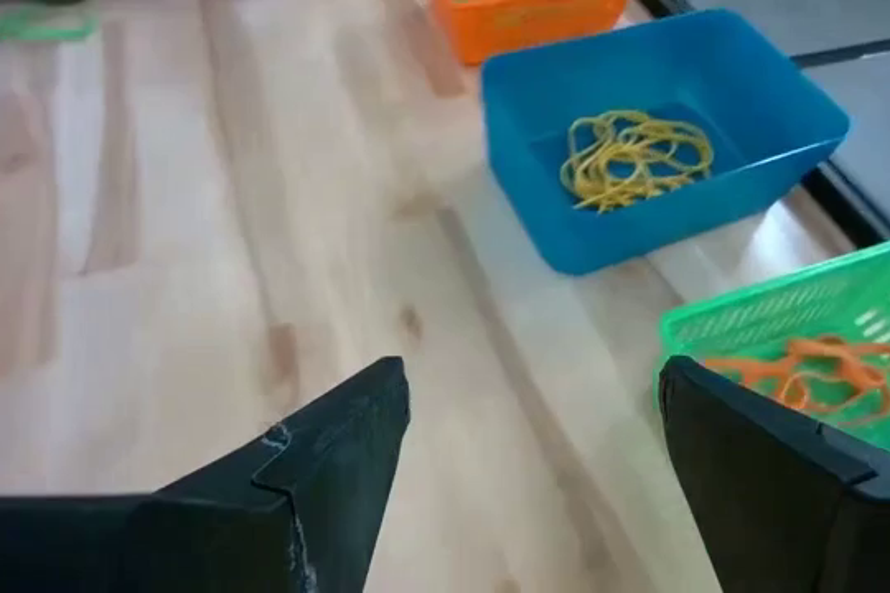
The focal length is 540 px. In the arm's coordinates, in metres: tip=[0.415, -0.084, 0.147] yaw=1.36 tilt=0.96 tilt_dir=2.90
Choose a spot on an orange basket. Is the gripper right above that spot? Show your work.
Orange basket: pixel (491, 27)
Where the gripper would land: (499, 528)
Gap right in the picture ≈ -0.006 m
Gap up in the picture ≈ 0.317 m
Picture right, in the arm's axes = (cos(yaw), sin(yaw)) = (cos(1.36), sin(1.36)) = (0.209, 0.978)
Picture up, in the arm's axes = (-sin(yaw), cos(yaw)) = (-0.978, 0.209)
Move = gap right × picture right + gap up × picture up = -0.006 × (0.209, 0.978) + 0.317 × (-0.978, 0.209) = (-0.311, 0.060) m
Goal = tip + move = (0.415, -0.084) + (-0.311, 0.060) = (0.104, -0.024) m
Distance to move = √((-0.311)² + 0.060²) = 0.317 m
Lined up (within 0.02 m)? 0.317 ≥ 0.02, so no
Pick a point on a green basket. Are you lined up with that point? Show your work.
Green basket: pixel (877, 295)
Where the gripper would land: (499, 528)
Gap right in the picture ≈ 0.199 m
Gap up in the picture ≈ 0.111 m
Picture right, in the arm's axes = (cos(yaw), sin(yaw)) = (cos(1.36), sin(1.36)) = (0.209, 0.978)
Picture up, in the arm's axes = (-sin(yaw), cos(yaw)) = (-0.978, 0.209)
Move = gap right × picture right + gap up × picture up = 0.199 × (0.209, 0.978) + 0.111 × (-0.978, 0.209) = (-0.067, 0.218) m
Goal = tip + move = (0.415, -0.084) + (-0.067, 0.218) = (0.348, 0.134) m
Distance to move = √((-0.067)² + 0.218²) = 0.228 m
Lined up (within 0.02 m)? 0.228 ≥ 0.02, so no
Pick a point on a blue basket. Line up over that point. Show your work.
Blue basket: pixel (689, 68)
Where the gripper would land: (499, 528)
Gap right in the picture ≈ 0.133 m
Gap up in the picture ≈ 0.294 m
Picture right, in the arm's axes = (cos(yaw), sin(yaw)) = (cos(1.36), sin(1.36)) = (0.209, 0.978)
Picture up, in the arm's axes = (-sin(yaw), cos(yaw)) = (-0.978, 0.209)
Move = gap right × picture right + gap up × picture up = 0.133 × (0.209, 0.978) + 0.294 × (-0.978, 0.209) = (-0.260, 0.192) m
Goal = tip + move = (0.415, -0.084) + (-0.260, 0.192) = (0.155, 0.108) m
Distance to move = √((-0.260)² + 0.192²) = 0.323 m
Already lined up (within 0.02 m)? 0.323 ≥ 0.02, so no
